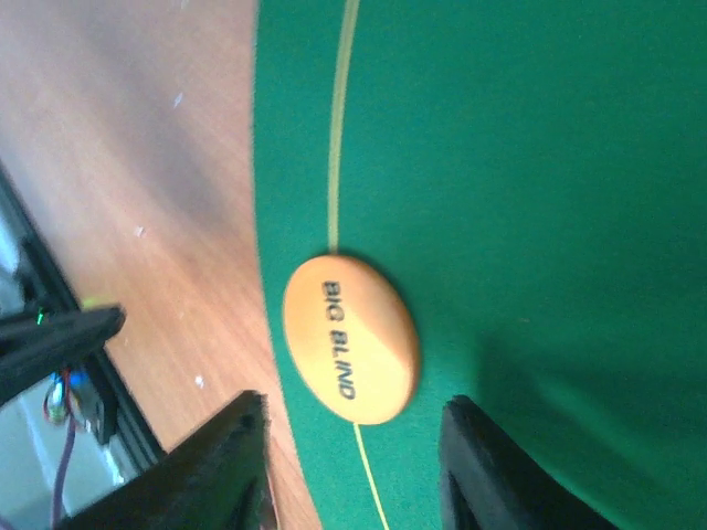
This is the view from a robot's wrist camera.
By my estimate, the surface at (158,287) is 8.5 inches from the camera.
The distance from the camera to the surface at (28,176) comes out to 14.0 inches.
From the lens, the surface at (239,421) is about 3.0 inches away.
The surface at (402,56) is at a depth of 3.6 inches.
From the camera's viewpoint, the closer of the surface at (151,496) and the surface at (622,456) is the surface at (151,496).
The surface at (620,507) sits 3.2 inches from the camera.
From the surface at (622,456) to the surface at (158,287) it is 8.0 inches.
